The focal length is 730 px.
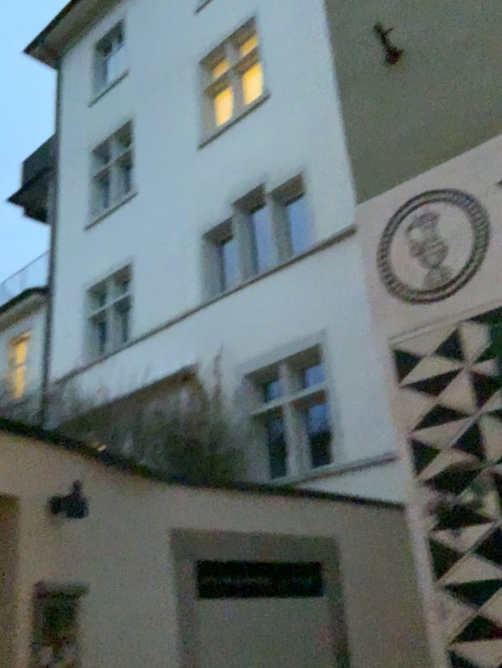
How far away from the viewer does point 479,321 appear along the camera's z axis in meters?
3.94

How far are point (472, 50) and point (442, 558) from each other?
2.96 m

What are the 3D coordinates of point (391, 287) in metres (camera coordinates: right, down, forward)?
(0.85, -0.28, 4.43)

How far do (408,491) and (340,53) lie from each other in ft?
9.57

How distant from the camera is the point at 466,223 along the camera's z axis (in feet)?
13.6

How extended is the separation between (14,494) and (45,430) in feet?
1.66

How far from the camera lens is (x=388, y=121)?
15.4 feet

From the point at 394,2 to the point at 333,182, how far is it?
1236 mm

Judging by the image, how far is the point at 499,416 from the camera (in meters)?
3.73

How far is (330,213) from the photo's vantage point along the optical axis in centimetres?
491

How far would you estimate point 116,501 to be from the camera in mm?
4933

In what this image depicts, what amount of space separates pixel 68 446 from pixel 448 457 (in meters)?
2.32

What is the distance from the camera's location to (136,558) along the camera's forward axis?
16.4 ft

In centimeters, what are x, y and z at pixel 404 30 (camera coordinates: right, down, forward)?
(100, -198, 471)

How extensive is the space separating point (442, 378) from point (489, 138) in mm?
1415

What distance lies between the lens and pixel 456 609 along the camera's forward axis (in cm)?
367

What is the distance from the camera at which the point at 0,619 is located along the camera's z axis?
13.3 ft

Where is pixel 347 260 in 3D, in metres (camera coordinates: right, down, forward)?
(0.64, -0.49, 4.89)
